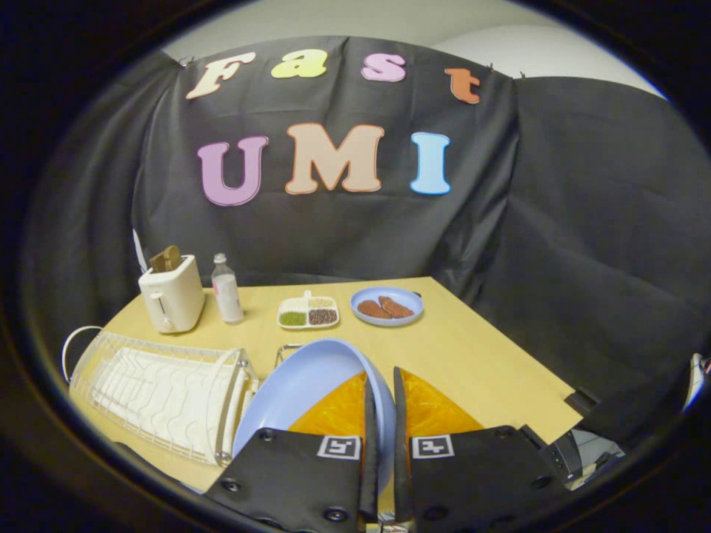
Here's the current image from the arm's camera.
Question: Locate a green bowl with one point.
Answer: There isn't a green bowl in this view.

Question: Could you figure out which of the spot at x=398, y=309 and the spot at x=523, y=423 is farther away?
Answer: The spot at x=398, y=309.

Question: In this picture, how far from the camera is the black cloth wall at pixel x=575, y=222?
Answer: Approx. 59 centimetres.

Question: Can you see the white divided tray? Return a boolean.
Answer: True

